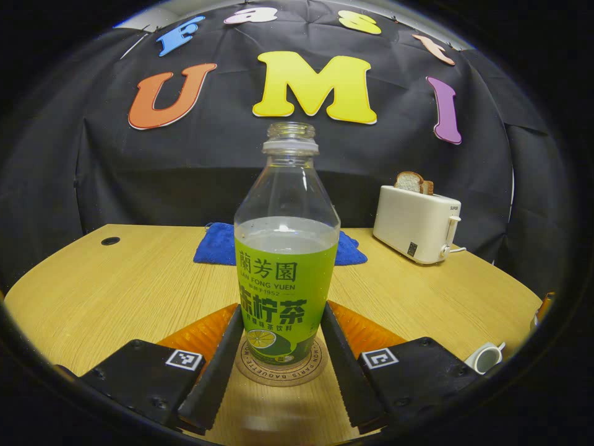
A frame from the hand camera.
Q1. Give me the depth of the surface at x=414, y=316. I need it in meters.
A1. Approx. 0.204 meters.

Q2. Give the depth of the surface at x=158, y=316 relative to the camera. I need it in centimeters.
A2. Approx. 16.5 centimeters.

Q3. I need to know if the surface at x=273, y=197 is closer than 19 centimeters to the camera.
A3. Yes.

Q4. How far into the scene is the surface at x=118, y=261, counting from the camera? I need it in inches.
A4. Approx. 10.1 inches.

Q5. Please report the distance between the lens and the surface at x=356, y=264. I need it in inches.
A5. Approx. 13.8 inches.

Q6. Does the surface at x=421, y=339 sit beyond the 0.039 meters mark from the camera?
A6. Yes.

